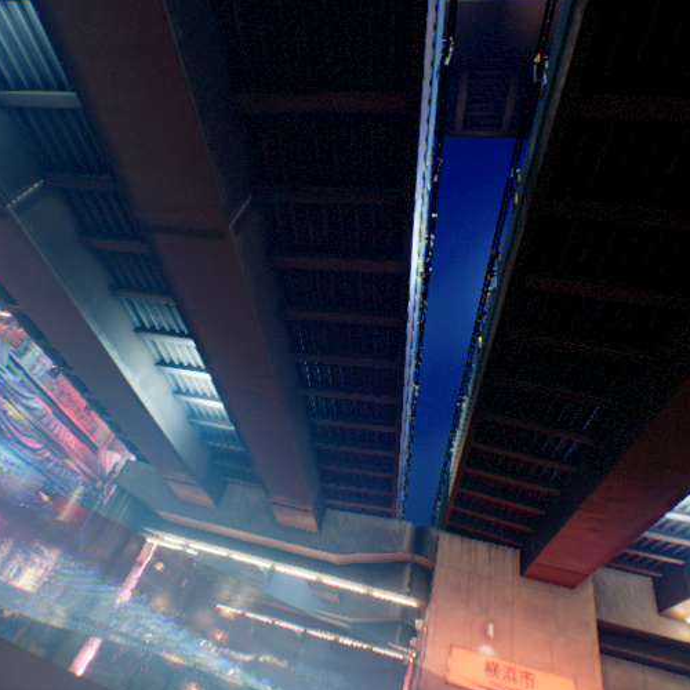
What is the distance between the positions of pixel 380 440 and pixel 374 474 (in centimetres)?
210

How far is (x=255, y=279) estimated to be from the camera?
10.3 meters

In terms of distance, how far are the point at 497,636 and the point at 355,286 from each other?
50.8 feet

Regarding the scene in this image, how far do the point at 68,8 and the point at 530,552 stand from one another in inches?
812

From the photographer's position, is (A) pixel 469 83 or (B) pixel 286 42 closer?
(B) pixel 286 42

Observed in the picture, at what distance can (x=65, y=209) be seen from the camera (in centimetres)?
1139

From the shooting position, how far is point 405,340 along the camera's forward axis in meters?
12.0

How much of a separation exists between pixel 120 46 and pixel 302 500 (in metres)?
16.2

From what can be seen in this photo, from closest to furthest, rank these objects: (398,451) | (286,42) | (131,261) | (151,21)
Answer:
(151,21) → (286,42) → (131,261) → (398,451)

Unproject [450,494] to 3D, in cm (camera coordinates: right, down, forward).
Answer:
(432, 620, 1795)

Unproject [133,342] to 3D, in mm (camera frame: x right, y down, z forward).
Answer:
(-6990, -28, 14462)

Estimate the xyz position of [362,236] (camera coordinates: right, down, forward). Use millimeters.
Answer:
(387, -2473, 10344)

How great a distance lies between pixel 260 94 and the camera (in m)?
8.41

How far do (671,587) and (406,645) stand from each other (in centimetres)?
1943

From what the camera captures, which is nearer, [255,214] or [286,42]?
[286,42]

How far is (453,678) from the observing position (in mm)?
16340

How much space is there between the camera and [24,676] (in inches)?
66.8

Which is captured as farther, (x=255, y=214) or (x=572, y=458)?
(x=572, y=458)

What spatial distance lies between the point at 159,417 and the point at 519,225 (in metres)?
13.7

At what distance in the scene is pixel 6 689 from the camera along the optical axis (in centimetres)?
162

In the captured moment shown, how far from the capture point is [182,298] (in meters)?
10.7

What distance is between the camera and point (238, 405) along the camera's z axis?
13.8m

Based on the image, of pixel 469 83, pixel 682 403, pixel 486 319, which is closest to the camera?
pixel 682 403
